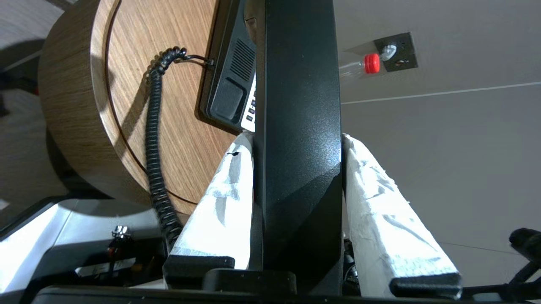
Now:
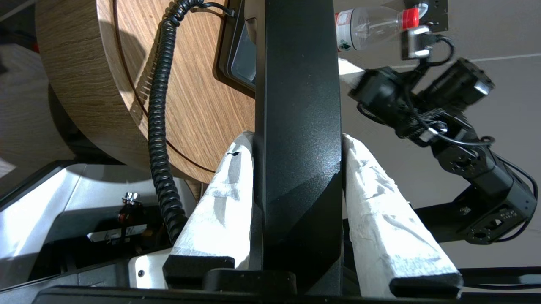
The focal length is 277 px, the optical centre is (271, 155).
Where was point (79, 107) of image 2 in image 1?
[72, 147]
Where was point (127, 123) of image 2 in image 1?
[114, 161]
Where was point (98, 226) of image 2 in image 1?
[87, 260]
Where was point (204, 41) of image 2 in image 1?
[187, 87]
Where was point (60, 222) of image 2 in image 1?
[49, 257]
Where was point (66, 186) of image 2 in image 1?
[57, 221]
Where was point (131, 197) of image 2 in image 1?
[120, 231]
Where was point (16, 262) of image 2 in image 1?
[1, 299]
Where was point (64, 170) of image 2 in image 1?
[56, 206]
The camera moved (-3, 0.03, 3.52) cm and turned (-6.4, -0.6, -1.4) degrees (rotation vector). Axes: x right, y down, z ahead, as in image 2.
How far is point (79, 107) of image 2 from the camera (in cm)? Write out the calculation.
Match in image 1: (72, 147)
Lens distortion: small
Corrected for the turn = (72, 147) rotated by (6.4, 0.6, 1.4) degrees = (75, 111)
Shift in x = 75 - 79 = -4 px, too small to triangulate
Depth ≈ 31.2 cm
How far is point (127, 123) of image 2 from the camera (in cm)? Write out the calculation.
Match in image 1: (114, 161)
Lens distortion: small
Corrected for the turn = (114, 161) rotated by (6.4, 0.6, 1.4) degrees = (117, 126)
Shift in x = 117 - 127 = -10 px
Pixels from centre = 117 - 271 = -154 px
Depth = (focal length * move right - pixels from centre * move ahead) / shift = (277 * (-3) - (-154) * 3.52) / (-10) = (-831 - (-542.08)) / (-10) = -288.92 / (-10) = 28.9 cm
